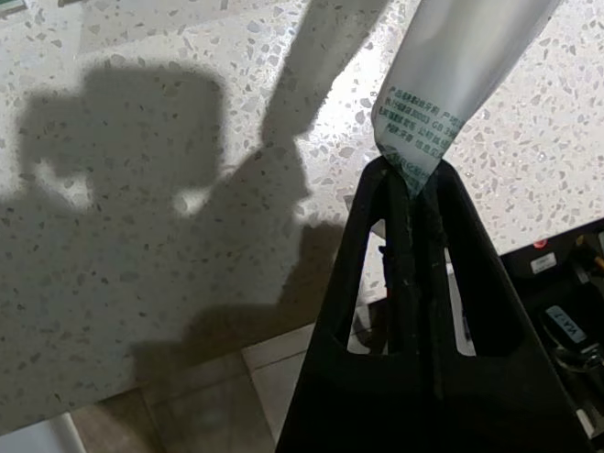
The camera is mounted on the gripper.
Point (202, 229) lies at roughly 24.8cm from the camera.
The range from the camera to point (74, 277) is 24.8cm.
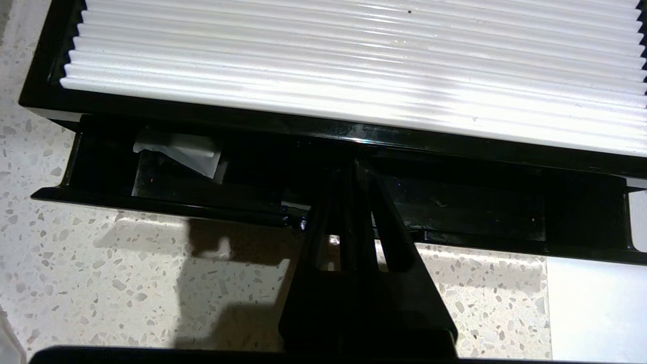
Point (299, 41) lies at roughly 10.9cm from the camera.
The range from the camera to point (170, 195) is 15.2cm.
